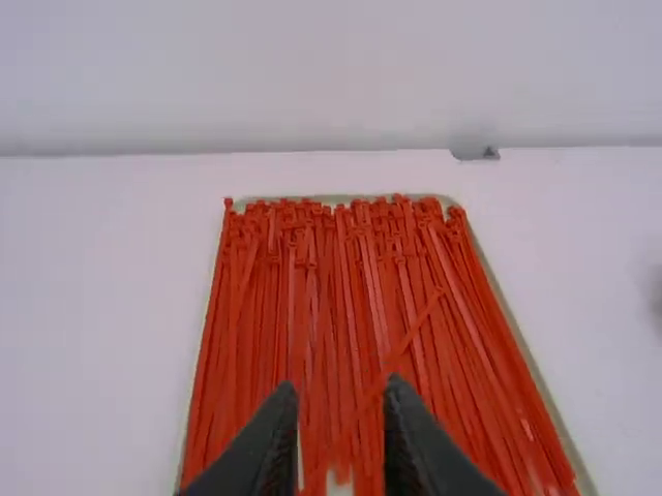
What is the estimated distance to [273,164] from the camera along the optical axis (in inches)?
20.57

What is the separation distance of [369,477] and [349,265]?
0.598ft

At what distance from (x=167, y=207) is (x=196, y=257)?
0.094m

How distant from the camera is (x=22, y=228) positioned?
1.367 feet

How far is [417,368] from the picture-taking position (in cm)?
30.8

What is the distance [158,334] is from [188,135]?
311mm

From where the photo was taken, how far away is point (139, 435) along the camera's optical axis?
0.895ft

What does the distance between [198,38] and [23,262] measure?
30.3 centimetres

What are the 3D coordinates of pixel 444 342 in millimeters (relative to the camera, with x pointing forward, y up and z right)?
(329, -74, 85)

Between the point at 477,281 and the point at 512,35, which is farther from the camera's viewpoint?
the point at 512,35

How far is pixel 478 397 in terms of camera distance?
0.295 meters

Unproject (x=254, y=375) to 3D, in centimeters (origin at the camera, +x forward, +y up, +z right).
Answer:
(30.4, -9.3, -6.4)

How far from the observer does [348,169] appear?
51.9 centimetres

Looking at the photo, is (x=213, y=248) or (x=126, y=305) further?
(x=213, y=248)

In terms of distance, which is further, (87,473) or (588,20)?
(588,20)

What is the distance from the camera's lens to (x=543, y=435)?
0.279 meters

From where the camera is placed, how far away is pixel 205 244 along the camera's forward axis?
1.345 ft
